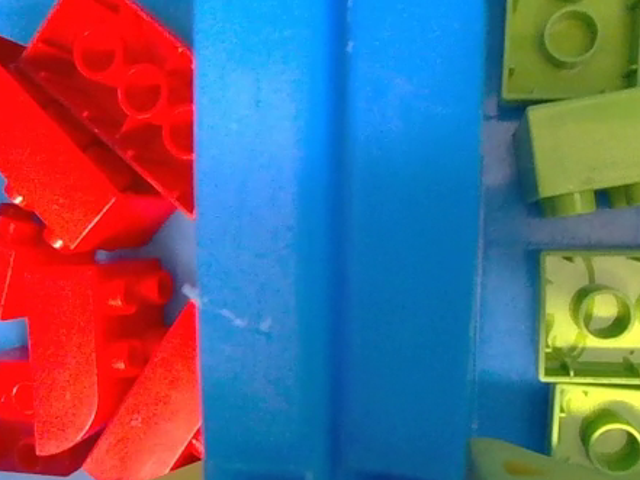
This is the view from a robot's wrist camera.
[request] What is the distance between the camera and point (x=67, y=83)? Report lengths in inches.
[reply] approximately 5.8in
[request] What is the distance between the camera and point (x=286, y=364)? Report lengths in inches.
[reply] approximately 1.9in
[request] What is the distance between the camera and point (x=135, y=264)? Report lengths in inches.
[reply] approximately 5.9in
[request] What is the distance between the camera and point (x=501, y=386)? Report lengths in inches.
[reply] approximately 5.3in
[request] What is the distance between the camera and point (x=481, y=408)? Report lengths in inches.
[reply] approximately 5.4in
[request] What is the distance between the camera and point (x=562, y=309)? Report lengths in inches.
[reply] approximately 4.9in
